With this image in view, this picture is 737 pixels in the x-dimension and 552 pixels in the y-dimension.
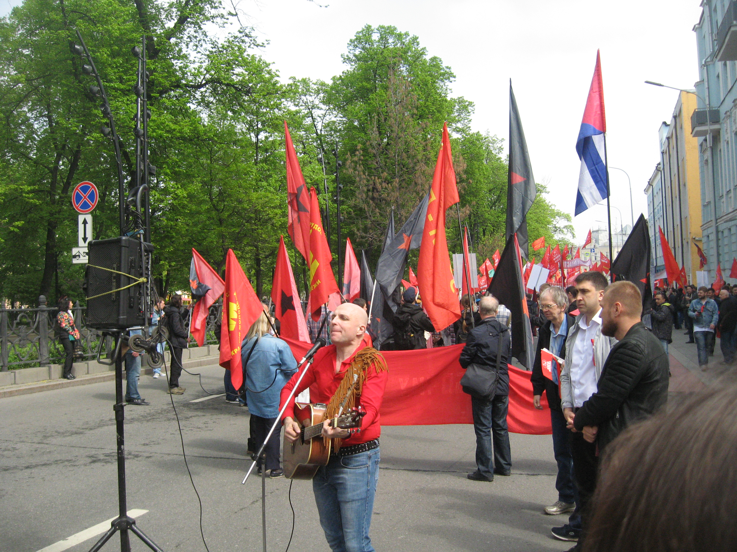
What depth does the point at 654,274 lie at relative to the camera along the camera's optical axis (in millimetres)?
36875

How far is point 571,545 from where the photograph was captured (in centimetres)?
437

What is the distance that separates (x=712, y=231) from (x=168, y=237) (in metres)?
28.1

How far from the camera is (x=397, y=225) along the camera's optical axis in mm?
27297

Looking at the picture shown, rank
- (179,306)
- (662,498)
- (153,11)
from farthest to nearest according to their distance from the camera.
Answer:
(153,11) > (179,306) > (662,498)

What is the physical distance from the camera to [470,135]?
38.6m

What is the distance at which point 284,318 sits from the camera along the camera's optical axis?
8.65m

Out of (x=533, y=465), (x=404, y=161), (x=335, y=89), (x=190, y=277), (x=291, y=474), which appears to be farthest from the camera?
(x=335, y=89)

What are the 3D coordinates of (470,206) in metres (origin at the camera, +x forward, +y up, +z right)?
(39.34, 4.86, 7.09)

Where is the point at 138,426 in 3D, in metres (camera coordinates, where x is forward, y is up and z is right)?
(8.93, -2.38, -3.63)

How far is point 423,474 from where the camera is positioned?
6191 millimetres

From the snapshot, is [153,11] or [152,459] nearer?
[152,459]

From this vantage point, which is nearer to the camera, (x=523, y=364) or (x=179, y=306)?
(x=523, y=364)

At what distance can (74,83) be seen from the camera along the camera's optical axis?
21.7 m

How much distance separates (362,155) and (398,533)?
92.9 ft

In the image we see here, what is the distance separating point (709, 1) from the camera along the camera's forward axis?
101 ft

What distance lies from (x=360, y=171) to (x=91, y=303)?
24.7m

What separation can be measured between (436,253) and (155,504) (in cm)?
452

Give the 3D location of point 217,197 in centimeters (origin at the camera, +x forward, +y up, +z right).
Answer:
(2547, 354, -677)

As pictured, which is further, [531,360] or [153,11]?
[153,11]

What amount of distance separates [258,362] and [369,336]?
2.48m

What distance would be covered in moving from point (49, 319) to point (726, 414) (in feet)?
51.4

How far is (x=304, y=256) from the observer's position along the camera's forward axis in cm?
834
